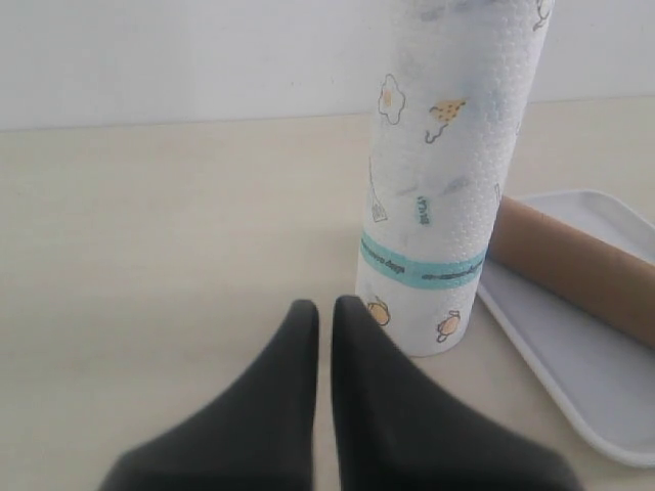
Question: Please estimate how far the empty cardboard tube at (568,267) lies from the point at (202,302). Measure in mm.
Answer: About 268 mm

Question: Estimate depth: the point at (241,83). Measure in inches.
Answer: About 25 in

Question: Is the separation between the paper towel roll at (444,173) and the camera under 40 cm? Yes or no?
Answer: Yes

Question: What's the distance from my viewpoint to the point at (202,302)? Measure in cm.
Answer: About 38 cm

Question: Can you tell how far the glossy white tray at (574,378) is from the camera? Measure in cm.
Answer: About 32 cm

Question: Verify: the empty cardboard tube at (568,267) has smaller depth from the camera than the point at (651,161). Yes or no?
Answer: Yes

